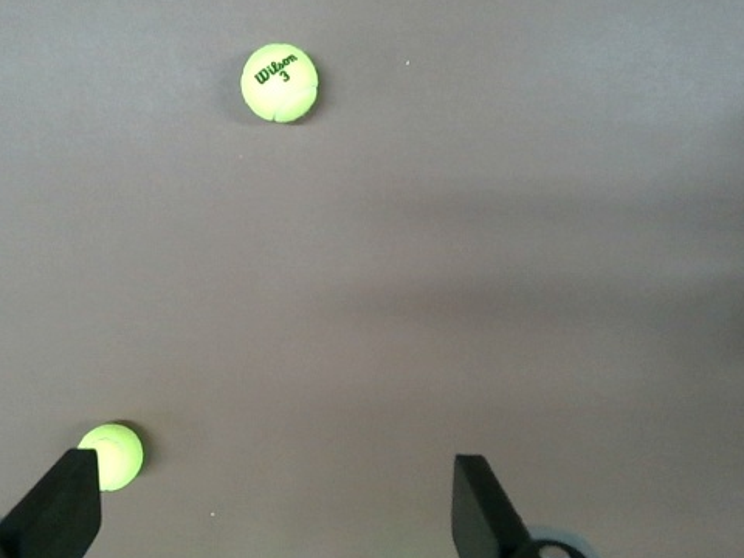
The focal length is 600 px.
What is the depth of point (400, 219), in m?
0.603
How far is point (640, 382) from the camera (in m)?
0.643
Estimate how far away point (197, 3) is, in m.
0.558
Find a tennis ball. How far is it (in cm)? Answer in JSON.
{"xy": [281, 75], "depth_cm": 51.3}
